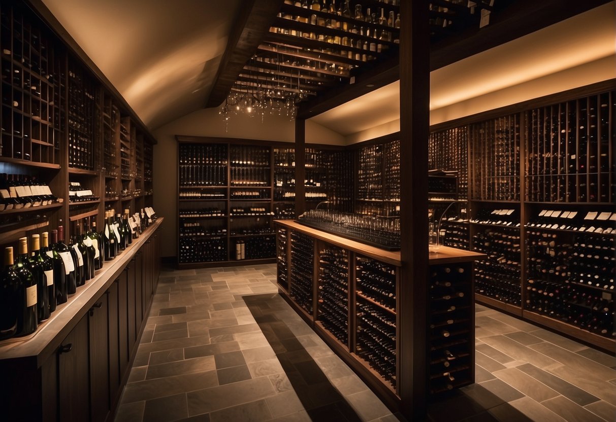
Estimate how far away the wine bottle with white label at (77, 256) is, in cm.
229.3
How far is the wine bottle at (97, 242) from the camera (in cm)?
282.6
